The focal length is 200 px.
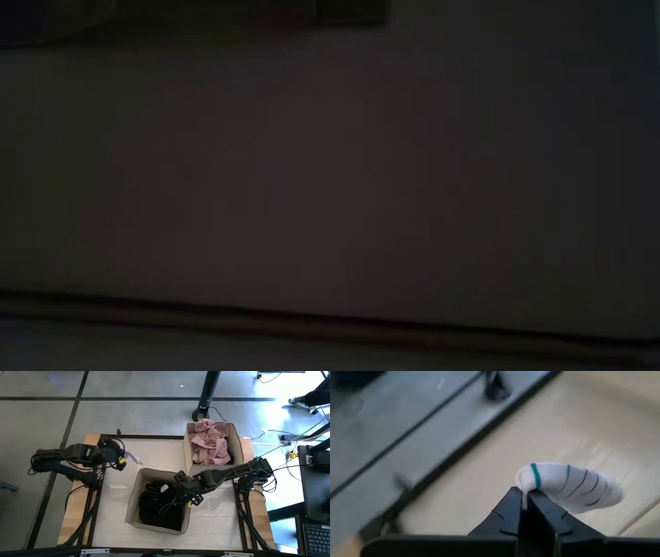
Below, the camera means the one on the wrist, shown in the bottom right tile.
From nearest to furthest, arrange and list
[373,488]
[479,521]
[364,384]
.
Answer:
[479,521] < [373,488] < [364,384]

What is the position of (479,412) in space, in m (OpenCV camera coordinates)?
(-0.114, -0.367, 1.416)

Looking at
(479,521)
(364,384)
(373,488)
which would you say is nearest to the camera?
(479,521)

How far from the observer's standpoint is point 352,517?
4.195 feet

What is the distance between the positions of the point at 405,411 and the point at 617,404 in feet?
5.38

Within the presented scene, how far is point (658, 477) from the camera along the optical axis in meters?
0.32

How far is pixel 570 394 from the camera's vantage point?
0.44m

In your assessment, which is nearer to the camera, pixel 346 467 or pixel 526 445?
pixel 526 445

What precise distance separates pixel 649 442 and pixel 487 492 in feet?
1.00

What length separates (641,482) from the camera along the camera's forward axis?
1.049 feet

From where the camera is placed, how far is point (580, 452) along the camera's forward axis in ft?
1.19

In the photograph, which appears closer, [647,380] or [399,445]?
[647,380]

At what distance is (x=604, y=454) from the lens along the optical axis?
0.35 metres

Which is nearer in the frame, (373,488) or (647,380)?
(647,380)

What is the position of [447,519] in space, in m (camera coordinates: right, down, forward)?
(-0.085, 0.100, 0.359)

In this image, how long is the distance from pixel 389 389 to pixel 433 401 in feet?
1.94

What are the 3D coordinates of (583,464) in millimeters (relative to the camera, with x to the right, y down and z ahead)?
(159, 0, 353)

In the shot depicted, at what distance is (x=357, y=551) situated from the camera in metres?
0.38

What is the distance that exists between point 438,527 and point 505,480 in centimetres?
14.9

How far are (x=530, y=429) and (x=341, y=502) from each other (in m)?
1.51

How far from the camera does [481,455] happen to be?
0.41 metres

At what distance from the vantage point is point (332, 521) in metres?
1.31

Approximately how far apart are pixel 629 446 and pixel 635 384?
0.474ft
